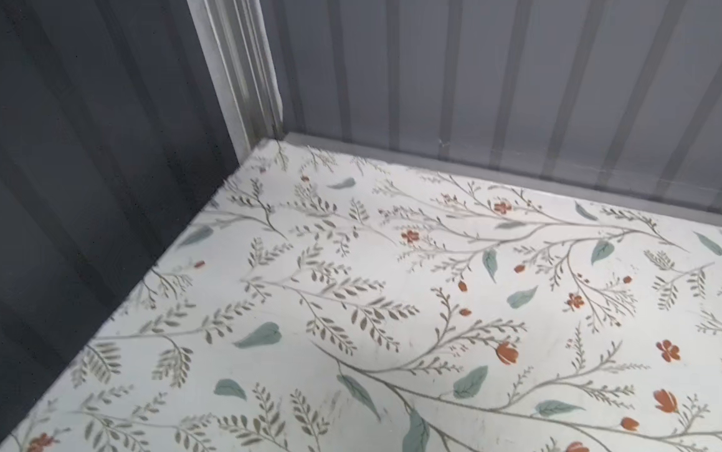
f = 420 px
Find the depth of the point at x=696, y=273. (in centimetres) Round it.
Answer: Approximately 31 cm.
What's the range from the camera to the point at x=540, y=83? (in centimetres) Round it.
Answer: Approximately 38 cm.
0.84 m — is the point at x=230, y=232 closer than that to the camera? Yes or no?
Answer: Yes.
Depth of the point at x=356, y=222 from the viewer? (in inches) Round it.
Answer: Approximately 15 in.
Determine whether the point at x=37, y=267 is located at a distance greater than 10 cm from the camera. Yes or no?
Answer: Yes.
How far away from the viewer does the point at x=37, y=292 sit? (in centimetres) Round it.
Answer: Approximately 32 cm.
